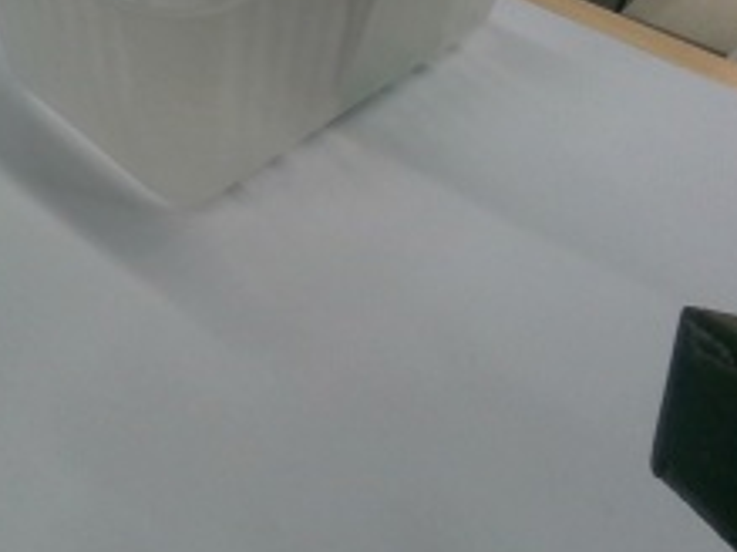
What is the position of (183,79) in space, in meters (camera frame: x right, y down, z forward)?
(-0.059, -0.063, 0.227)

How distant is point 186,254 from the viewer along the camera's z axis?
0.267 m

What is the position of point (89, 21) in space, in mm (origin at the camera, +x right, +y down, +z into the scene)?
(-89, -82, 225)

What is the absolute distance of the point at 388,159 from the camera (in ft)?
1.039

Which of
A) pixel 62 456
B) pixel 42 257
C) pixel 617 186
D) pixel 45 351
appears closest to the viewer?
pixel 62 456

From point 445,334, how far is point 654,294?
3.23 inches

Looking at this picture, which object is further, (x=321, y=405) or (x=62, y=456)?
(x=321, y=405)

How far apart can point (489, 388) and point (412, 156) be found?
0.114 m

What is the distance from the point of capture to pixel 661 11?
5.715 ft

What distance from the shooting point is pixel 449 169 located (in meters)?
0.318

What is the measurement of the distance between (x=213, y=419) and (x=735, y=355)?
0.172m

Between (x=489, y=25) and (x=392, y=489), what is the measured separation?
0.265m

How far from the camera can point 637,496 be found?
0.772 ft

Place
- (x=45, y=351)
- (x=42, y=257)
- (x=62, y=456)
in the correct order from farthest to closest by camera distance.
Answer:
(x=42, y=257) → (x=45, y=351) → (x=62, y=456)

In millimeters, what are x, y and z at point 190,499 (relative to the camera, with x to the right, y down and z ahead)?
(-52, 66, 208)

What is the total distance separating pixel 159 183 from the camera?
270 millimetres

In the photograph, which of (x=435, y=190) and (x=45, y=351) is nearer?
(x=45, y=351)

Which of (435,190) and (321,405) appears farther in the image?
(435,190)

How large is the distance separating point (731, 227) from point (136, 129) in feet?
0.774

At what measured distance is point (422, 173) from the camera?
31.4 cm

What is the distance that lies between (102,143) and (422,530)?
18.7cm

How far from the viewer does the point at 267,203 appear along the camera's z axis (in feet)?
0.950

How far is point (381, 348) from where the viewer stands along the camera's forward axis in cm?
25.4
